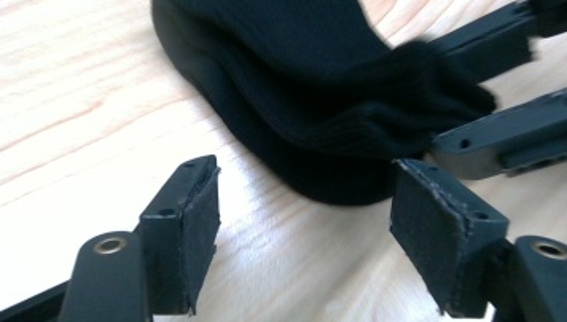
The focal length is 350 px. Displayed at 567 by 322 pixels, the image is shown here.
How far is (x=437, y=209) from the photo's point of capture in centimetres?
7.5

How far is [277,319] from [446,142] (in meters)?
0.070

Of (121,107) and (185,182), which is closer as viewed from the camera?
(185,182)

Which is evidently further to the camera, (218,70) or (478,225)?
(218,70)

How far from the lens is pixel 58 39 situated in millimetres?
153

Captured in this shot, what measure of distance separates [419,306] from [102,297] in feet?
0.316

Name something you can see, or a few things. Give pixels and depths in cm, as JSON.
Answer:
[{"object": "sock", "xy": [293, 53], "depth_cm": 12.5}]

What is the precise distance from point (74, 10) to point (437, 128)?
17.2cm

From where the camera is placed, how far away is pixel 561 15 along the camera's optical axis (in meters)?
0.115

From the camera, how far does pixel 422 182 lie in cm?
8.0

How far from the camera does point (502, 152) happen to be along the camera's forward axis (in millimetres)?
99

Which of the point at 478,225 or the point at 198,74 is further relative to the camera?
the point at 198,74

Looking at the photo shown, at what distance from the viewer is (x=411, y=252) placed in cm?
8.5

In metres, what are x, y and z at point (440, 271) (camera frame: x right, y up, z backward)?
(0.033, -0.023, -0.074)

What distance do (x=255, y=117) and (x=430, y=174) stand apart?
0.065 meters

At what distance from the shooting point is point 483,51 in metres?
0.103

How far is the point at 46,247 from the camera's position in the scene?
0.105 metres

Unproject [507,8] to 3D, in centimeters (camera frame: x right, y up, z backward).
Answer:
(7.4, 5.0, -11.6)
